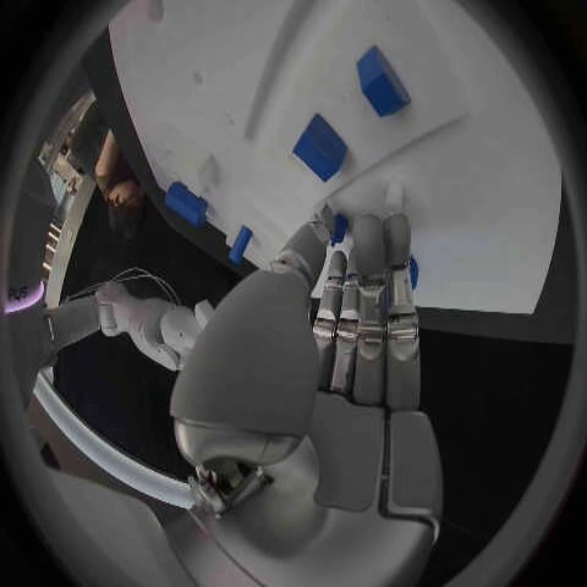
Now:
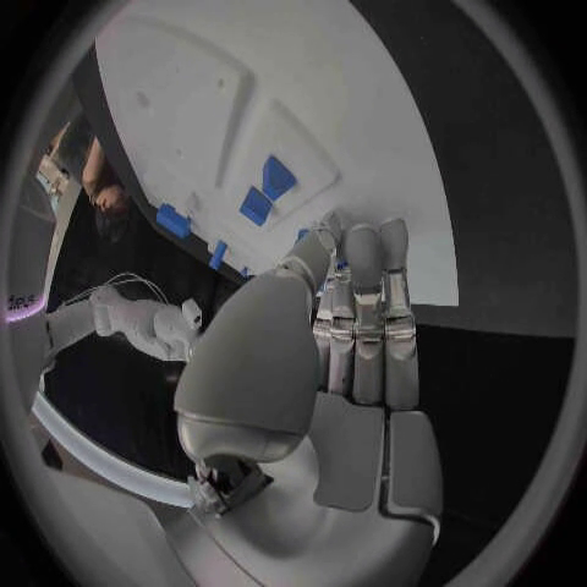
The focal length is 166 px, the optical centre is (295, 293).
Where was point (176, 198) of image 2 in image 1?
[189, 171]
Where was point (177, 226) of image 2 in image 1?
[190, 210]
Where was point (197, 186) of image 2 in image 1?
[218, 143]
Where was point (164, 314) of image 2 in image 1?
[173, 316]
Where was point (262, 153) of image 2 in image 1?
[348, 54]
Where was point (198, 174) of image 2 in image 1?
[222, 117]
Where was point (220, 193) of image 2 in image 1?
[252, 149]
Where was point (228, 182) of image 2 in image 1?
[266, 127]
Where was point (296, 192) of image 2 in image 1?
[393, 131]
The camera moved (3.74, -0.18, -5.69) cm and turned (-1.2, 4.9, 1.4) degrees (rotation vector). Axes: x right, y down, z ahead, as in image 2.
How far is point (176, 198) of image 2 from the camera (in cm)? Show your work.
In image 1: (189, 171)
Lens distortion: too large to triangulate
Depth ≈ 18.7 cm
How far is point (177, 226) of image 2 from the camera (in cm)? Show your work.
In image 1: (190, 210)
Lens distortion: too large to triangulate
Depth ≈ 23.5 cm
